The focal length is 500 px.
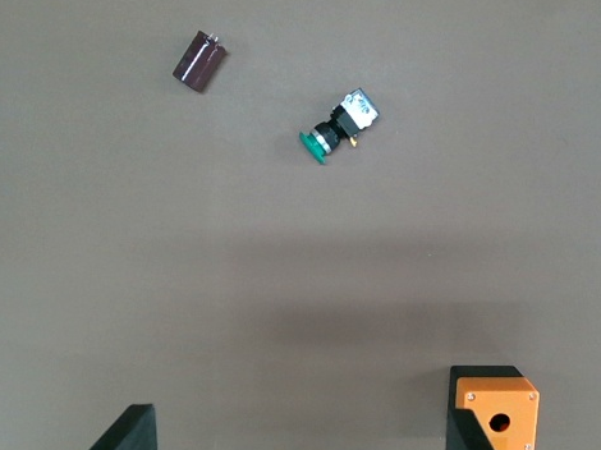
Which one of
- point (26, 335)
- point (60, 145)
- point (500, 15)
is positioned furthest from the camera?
point (26, 335)

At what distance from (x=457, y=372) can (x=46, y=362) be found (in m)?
0.46

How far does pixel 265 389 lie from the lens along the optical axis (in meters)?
0.56

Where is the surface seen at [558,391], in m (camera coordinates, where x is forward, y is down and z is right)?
(0.544, 0.194, 0.299)

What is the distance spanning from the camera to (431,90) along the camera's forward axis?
0.50m

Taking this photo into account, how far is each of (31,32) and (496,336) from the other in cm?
58.6

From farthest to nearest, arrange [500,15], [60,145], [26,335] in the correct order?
[26,335]
[60,145]
[500,15]

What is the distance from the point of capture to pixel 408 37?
49.8cm

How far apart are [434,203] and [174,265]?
28.8 centimetres

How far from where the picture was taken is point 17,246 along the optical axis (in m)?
0.56

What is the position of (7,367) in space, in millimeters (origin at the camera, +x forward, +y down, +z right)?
(578, 162, -331)

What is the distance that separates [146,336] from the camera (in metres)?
0.56

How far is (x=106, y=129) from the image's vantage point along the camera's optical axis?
0.53 meters

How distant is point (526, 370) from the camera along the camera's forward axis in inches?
21.38

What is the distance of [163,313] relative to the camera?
55.8 centimetres

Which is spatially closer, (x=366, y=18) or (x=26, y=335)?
(x=366, y=18)

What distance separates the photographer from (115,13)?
1.683 feet

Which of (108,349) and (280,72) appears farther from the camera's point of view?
(108,349)

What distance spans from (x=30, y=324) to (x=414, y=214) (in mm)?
443

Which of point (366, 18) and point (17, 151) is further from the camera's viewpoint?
point (17, 151)

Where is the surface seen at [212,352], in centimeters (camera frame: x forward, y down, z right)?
(56.1, 14.3, -9.7)

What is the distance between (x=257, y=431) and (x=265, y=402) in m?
0.04

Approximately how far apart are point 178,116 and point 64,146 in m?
0.12
